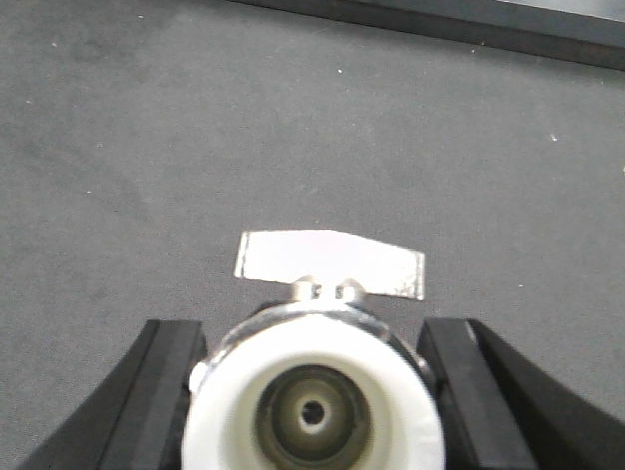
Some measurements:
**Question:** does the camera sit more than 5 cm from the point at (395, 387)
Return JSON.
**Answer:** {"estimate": true}

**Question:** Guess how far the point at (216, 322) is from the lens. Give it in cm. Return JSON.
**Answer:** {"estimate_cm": 49.4}

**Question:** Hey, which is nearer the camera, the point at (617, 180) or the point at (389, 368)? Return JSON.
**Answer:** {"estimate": "point at (389, 368)"}

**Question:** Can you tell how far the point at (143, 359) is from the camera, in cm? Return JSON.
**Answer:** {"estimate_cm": 10.0}

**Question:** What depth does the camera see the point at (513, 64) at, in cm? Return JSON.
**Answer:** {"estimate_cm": 78.0}

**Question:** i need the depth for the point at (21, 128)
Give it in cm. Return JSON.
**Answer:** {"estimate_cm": 61.3}

